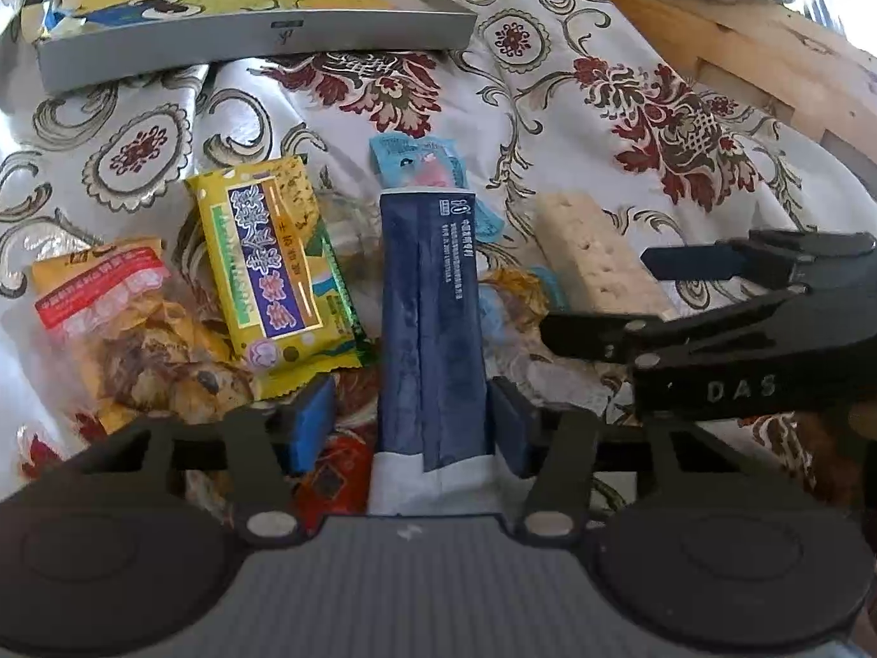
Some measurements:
(1) If the robot exchanged the positions of the yellow packet at pixel (288,311) and the long dark blue packet at pixel (433,368), would the long dark blue packet at pixel (433,368) appear on the left or right of the yellow packet at pixel (288,311)? Return JSON.
Solution: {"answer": "left"}
(2) Shifting the yellow packet at pixel (288,311) which way, right or left in the camera view, would widen the horizontal gap between it and the long dark blue packet at pixel (433,368)? Return JSON.
Solution: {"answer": "left"}
